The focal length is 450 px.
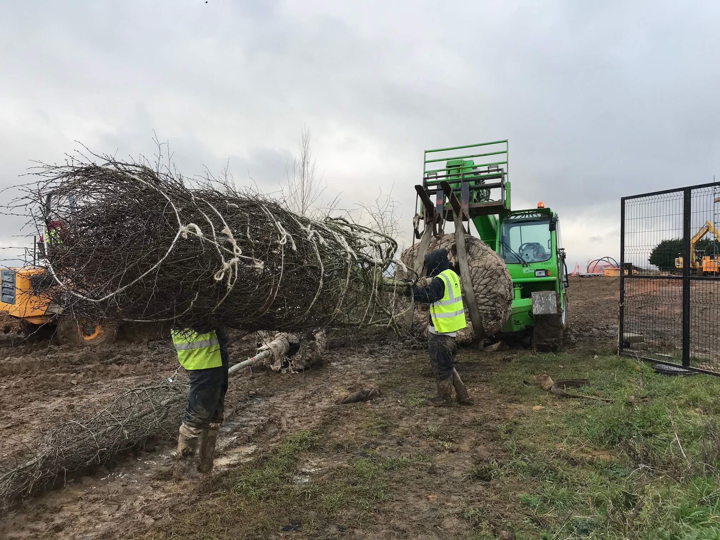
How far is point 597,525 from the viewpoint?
8.44 ft

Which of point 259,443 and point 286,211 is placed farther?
point 259,443

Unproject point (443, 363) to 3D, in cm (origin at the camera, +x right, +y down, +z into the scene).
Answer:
(98, 109, 523)

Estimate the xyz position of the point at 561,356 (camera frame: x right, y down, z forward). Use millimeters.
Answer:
(3465, 1486, 7645)

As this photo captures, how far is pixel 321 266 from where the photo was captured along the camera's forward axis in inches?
123

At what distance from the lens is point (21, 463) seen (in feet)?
11.2

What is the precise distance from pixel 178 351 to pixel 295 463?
52.9 inches

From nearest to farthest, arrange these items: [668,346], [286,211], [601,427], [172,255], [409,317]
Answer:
1. [172,255]
2. [286,211]
3. [601,427]
4. [409,317]
5. [668,346]

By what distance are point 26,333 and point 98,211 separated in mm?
10206

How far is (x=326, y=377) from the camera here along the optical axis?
6.96 meters

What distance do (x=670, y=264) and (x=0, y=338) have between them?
46.7ft

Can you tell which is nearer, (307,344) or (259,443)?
(259,443)

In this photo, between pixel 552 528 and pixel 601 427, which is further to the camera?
pixel 601 427

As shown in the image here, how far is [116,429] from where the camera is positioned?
389cm

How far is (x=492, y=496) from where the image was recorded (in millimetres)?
3088

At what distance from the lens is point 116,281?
254 centimetres

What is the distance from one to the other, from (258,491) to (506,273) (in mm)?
4646

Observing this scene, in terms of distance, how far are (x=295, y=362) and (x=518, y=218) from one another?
4996mm

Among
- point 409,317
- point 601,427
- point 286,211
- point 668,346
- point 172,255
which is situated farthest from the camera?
point 668,346

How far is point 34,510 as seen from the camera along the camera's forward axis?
123 inches

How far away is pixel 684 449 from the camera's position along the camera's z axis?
3.44 meters

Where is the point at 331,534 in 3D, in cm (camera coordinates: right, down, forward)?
(-17, 161, 271)

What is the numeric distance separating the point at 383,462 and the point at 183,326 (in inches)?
77.6
